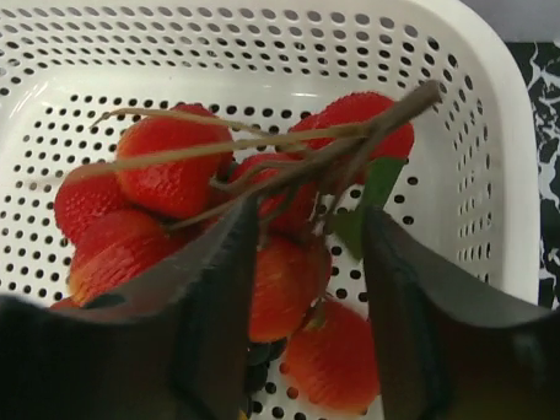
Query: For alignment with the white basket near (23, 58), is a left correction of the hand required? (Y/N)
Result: Y
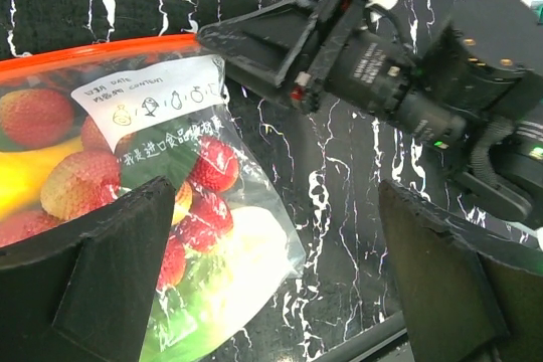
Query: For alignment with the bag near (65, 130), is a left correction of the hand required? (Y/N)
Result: Y
